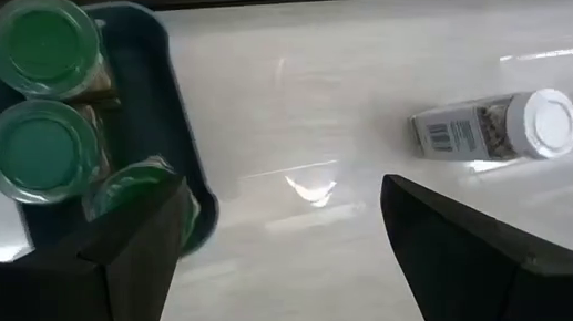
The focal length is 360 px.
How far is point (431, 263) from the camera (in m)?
0.08
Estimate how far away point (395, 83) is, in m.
0.32
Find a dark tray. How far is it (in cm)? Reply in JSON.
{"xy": [147, 131], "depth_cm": 26.6}
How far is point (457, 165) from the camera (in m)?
0.33
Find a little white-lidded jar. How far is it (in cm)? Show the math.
Position in the image: (504, 127)
Edges: (491, 98), (501, 160)
Size in the image = √((501 − 491)² + (160 − 98)²) = 63 px
Physical size ≈ 4.3 cm
Distance from the camera = focal length × physical size / size in the image = 360 × 4.3 / 63 = 24.6 cm
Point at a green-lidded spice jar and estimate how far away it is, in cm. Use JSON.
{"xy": [131, 183], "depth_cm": 16.0}
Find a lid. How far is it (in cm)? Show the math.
Position in the image: (542, 112)
Edges: (543, 90), (543, 158)
Size in the image = 158 − 90 = 68 px
Physical size ≈ 4.3 cm
Distance from the camera = focal length × physical size / size in the image = 360 × 4.3 / 68 = 22.8 cm
